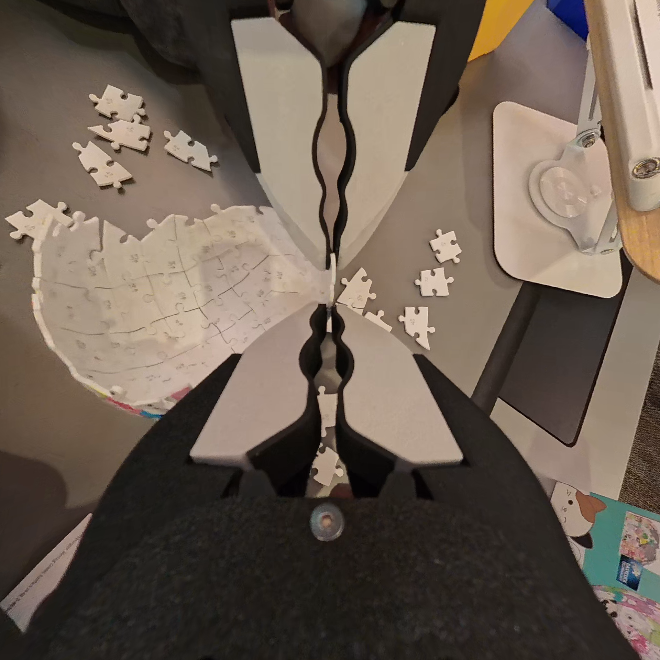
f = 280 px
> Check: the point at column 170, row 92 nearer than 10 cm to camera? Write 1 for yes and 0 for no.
0
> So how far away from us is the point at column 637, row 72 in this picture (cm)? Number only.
16.4
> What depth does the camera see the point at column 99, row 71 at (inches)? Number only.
9.1
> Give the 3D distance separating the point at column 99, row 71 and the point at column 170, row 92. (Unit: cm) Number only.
5.5
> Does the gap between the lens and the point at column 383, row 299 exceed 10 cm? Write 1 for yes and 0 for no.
1
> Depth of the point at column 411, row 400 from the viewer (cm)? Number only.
7.8
